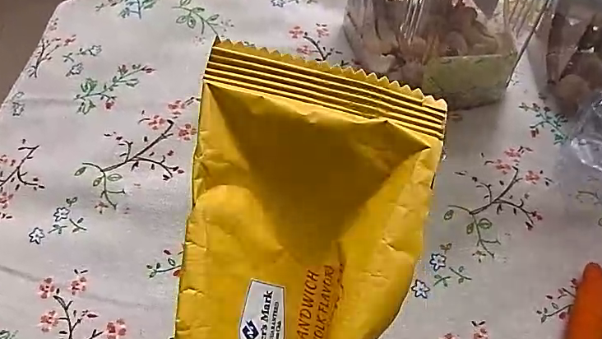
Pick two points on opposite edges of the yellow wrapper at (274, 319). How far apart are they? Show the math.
Real size ~ 4.4 cm
Opposite edges: (176, 312), (386, 328)
Apparent size = sqrt((386 - 176)**2 + (328 - 312)**2) = 211 px
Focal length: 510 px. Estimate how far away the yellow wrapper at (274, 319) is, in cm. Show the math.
Depth = focal length * real size / apparent size = 510 * 4.4 / 211 = 10.6 cm
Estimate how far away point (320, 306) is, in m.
0.112
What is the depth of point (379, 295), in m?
0.104
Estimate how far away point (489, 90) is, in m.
0.278
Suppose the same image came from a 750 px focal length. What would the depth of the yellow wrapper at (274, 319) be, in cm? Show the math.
Depth = focal length * real size / apparent size = 750 * 4.4 / 211 = 15.6 cm
